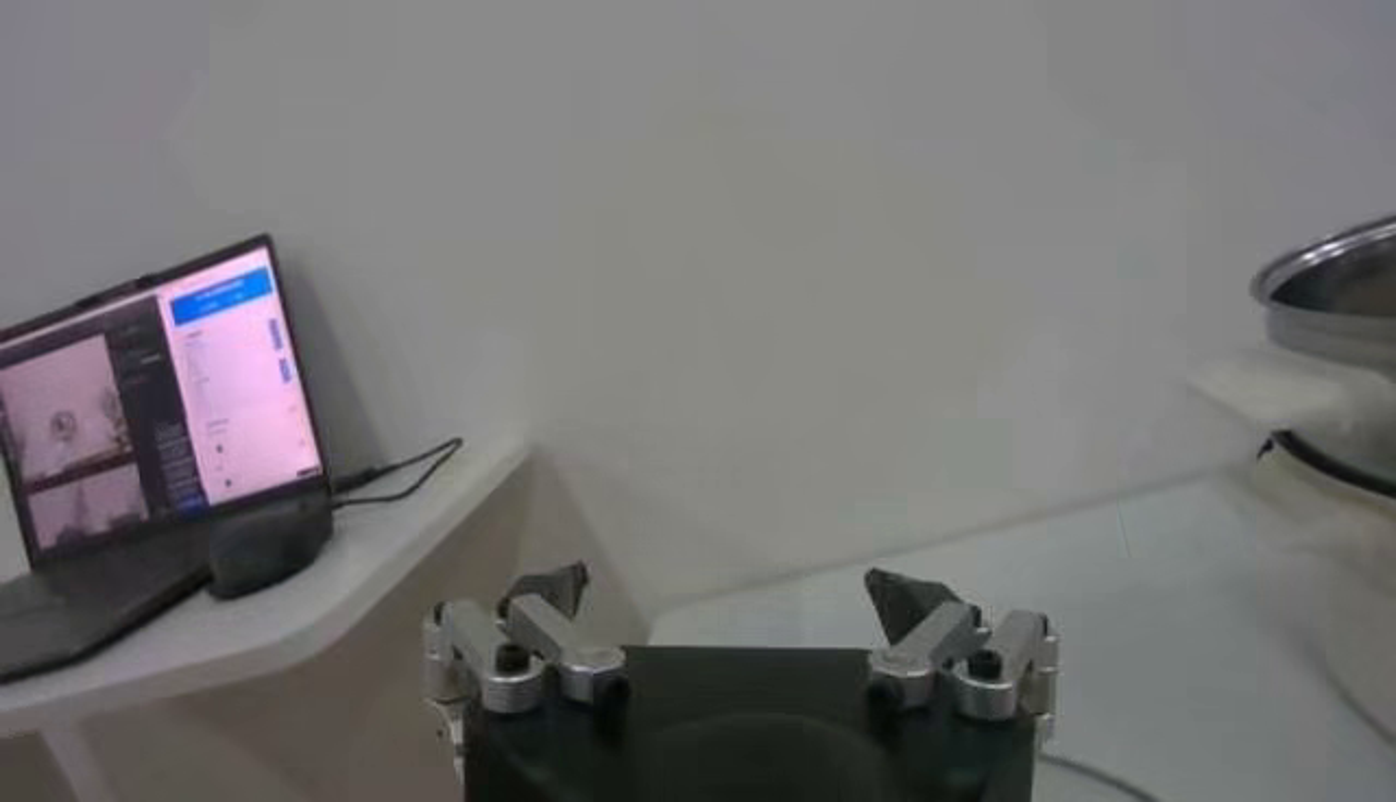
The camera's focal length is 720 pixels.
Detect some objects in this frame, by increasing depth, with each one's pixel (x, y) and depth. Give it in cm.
black cable: [1292, 443], 34.1 cm
black computer mouse: [260, 548], 46.0 cm
black laptop: [147, 421], 68.5 cm

